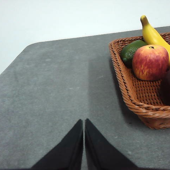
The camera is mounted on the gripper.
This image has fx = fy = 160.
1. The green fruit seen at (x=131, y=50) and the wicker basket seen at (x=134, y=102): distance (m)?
0.191m
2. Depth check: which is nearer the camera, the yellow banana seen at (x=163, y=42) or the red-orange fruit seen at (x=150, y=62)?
The red-orange fruit
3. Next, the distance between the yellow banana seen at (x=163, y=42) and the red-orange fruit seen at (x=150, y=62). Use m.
0.095m
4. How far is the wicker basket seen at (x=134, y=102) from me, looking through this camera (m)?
0.218m
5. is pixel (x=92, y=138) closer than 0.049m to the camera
Nope
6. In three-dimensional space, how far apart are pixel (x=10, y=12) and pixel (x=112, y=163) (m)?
0.753m
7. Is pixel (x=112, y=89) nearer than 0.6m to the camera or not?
Yep
